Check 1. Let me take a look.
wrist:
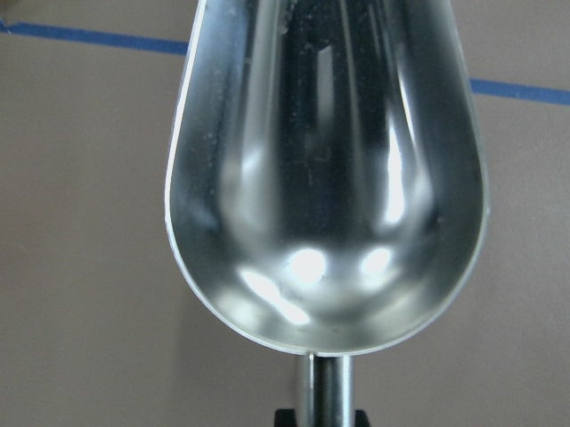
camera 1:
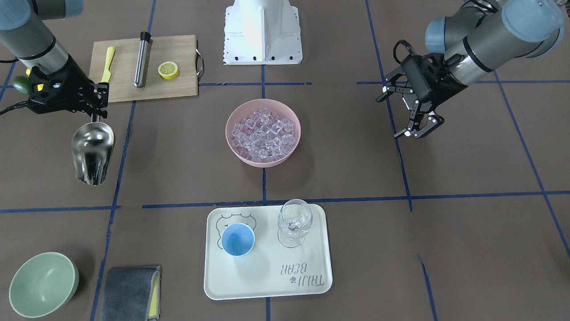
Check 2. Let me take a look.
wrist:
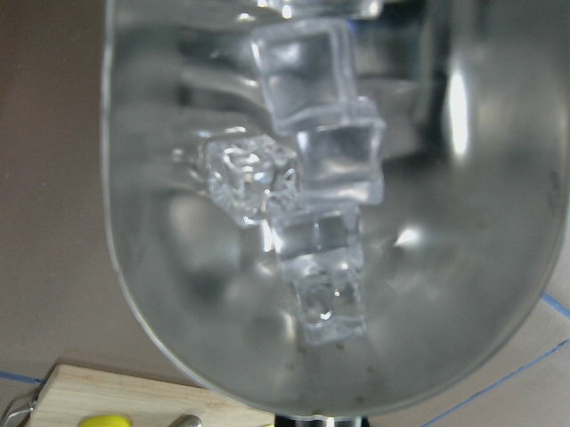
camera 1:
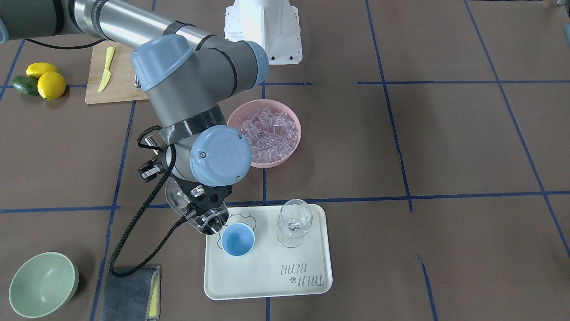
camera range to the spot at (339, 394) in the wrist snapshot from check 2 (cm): 19.0
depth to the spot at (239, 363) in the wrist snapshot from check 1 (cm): 29.0
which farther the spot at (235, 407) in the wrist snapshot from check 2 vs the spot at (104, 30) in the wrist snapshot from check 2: spot at (235, 407) in the wrist snapshot from check 2
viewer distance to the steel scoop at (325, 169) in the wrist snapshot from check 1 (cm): 17.8
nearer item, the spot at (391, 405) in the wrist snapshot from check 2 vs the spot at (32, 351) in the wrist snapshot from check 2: spot at (391, 405) in the wrist snapshot from check 2
